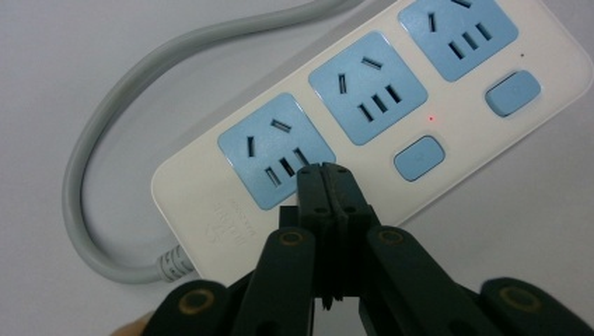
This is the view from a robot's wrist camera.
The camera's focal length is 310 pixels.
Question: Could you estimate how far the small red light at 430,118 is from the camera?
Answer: Roughly 11.3 centimeters.

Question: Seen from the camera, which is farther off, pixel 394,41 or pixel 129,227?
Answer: Pixel 129,227.

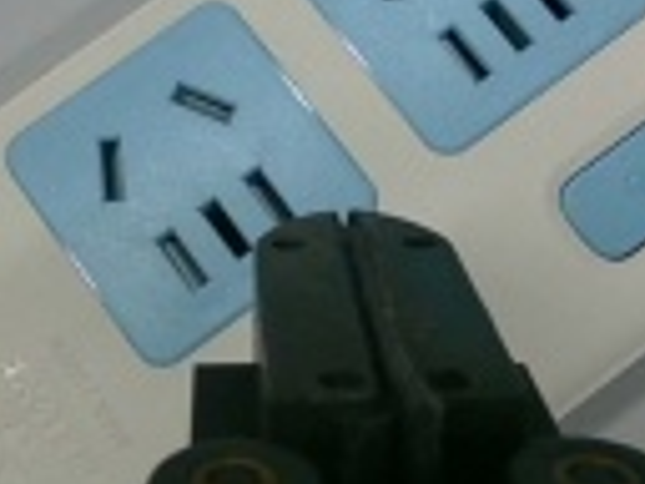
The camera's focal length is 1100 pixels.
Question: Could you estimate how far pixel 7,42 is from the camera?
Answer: Roughly 16.6 centimeters.

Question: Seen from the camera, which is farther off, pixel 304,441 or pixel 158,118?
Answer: Pixel 158,118.

